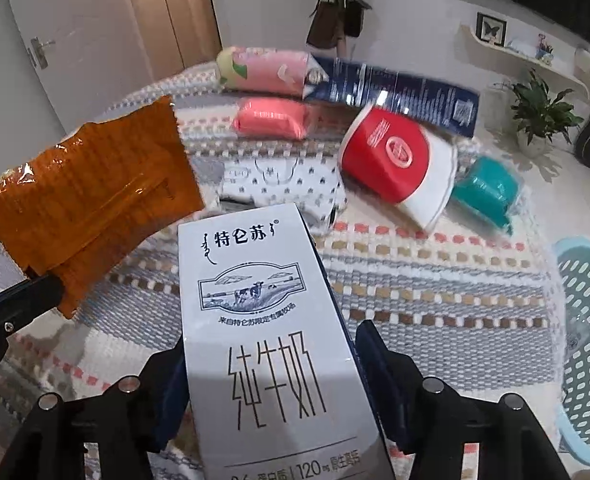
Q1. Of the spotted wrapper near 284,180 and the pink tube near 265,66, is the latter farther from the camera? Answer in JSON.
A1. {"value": true}

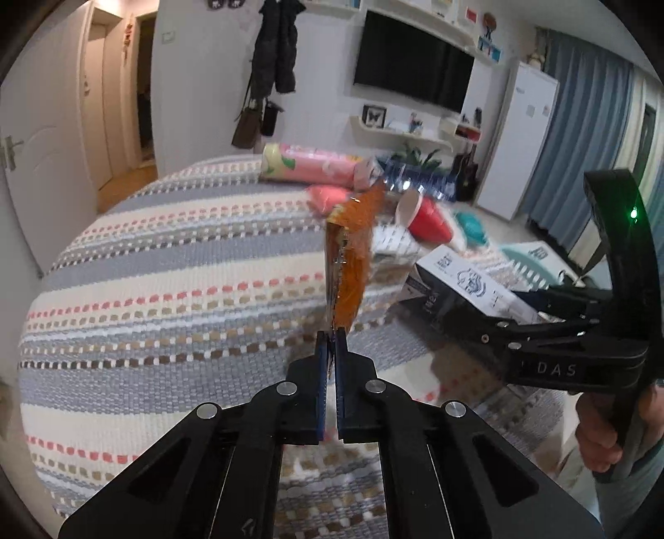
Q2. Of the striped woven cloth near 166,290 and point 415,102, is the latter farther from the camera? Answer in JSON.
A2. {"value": true}

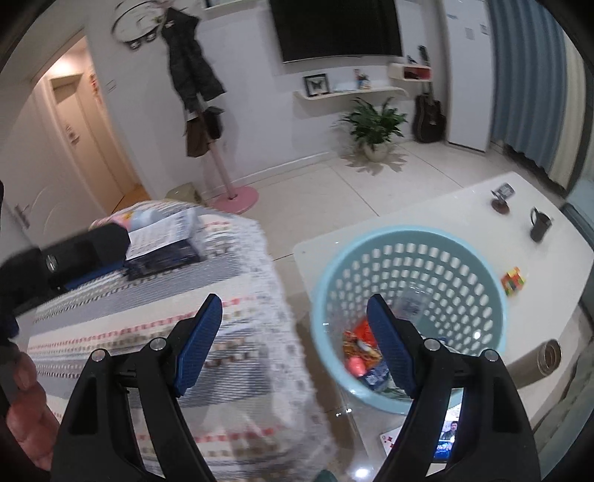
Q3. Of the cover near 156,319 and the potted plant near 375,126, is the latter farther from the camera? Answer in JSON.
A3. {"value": true}

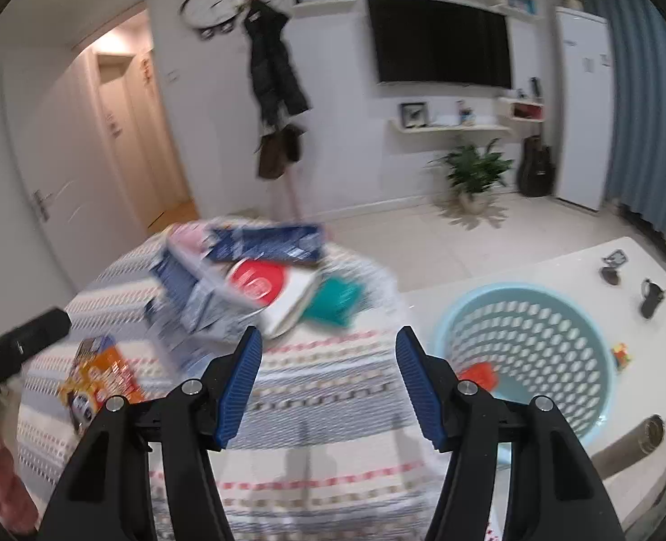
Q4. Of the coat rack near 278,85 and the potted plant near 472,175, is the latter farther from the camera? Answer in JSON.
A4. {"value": true}

